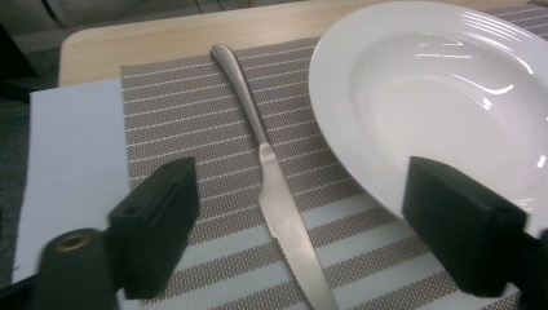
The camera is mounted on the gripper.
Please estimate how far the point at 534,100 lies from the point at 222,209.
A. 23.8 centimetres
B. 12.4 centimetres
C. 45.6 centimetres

A

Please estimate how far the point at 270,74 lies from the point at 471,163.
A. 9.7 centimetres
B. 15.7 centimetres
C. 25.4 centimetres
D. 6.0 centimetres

B

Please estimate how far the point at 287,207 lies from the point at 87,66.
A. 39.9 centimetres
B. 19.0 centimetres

B

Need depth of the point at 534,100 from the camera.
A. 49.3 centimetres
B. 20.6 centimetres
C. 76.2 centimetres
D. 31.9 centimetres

B

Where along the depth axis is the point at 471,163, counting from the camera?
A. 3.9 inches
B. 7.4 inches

B

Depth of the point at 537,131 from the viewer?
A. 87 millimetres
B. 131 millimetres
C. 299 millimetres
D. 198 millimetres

D

